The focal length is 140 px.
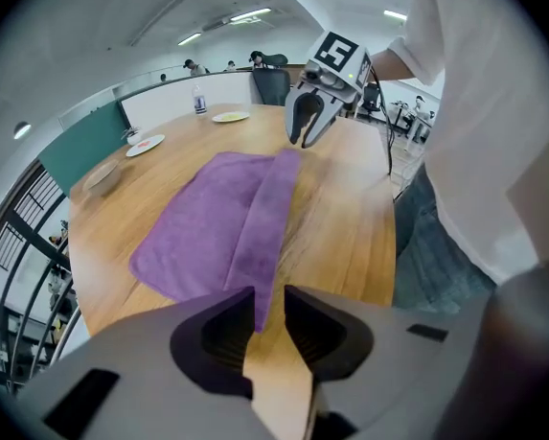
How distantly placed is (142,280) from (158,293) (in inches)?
1.30

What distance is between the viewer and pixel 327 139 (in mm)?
372

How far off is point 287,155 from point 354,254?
0.783ft

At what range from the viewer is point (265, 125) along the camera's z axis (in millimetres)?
440

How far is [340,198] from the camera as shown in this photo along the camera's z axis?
8.76 inches

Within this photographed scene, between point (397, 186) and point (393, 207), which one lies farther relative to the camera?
point (397, 186)

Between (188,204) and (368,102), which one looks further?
(368,102)

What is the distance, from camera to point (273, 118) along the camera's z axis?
494mm

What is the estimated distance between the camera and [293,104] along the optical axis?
0.216 meters

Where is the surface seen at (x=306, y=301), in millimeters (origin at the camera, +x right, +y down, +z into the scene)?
(19, 48, 77)

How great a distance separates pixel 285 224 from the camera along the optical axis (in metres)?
0.188

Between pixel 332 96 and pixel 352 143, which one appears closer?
pixel 332 96

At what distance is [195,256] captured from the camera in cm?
15.5

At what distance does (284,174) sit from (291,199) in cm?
6.5

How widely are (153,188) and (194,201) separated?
0.124m

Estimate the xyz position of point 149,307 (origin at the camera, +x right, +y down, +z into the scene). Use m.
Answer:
(-0.137, 0.098, 0.114)

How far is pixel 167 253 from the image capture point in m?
0.155
